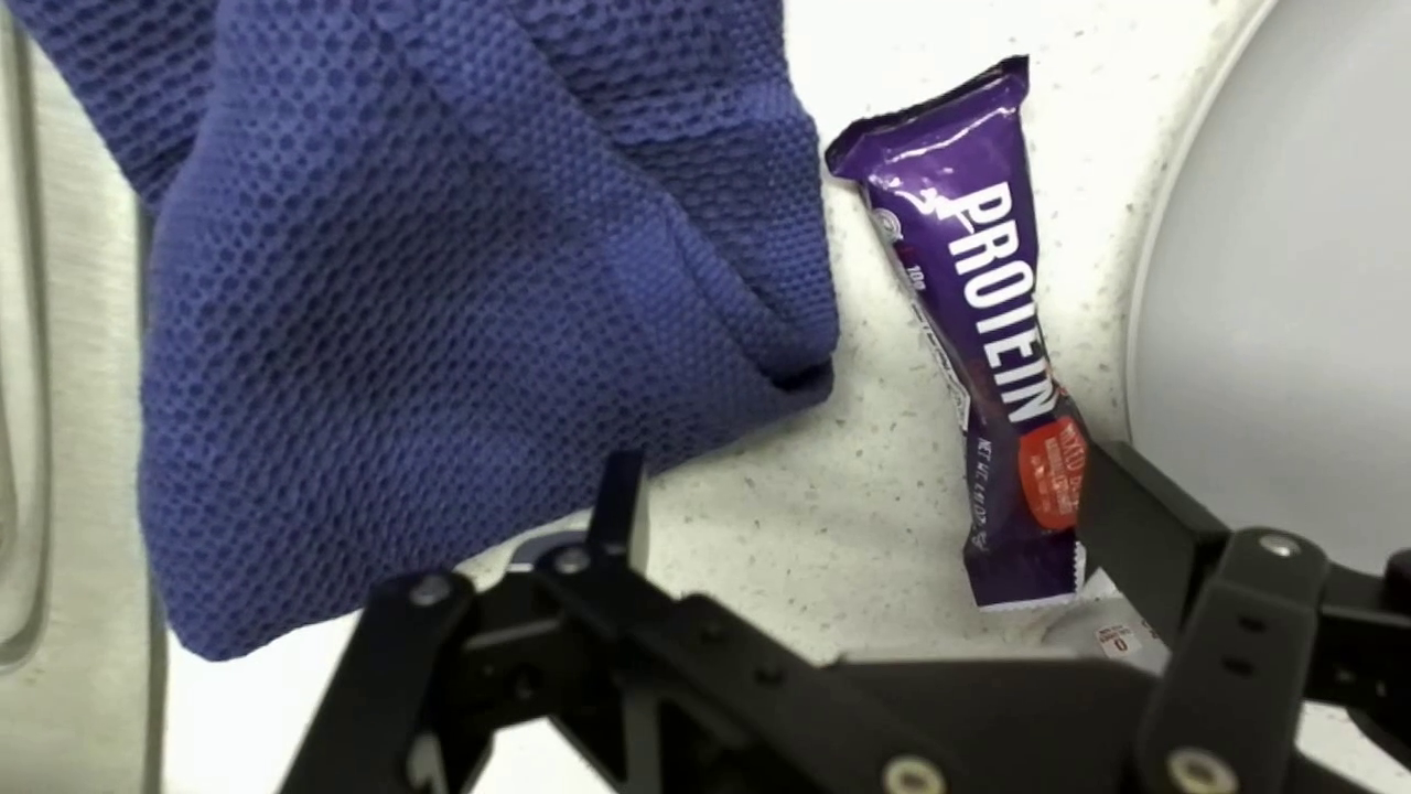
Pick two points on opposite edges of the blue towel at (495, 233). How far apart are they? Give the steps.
True size ≈ 15.9 cm
Edge pixels: (151, 320), (816, 152)
Size in the image = √((816 - 151)² + (320 - 152)²) = 686 px
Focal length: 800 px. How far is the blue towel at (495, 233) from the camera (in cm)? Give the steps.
Depth = focal length · true size / size in the image = 800 · 15.9 / 686 = 18.5 cm
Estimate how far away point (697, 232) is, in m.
0.189
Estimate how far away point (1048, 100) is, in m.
0.199
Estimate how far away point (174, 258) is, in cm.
18.1
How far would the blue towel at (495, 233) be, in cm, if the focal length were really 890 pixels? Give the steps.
Depth = focal length · true size / size in the image = 890 · 15.9 / 686 = 20.6 cm
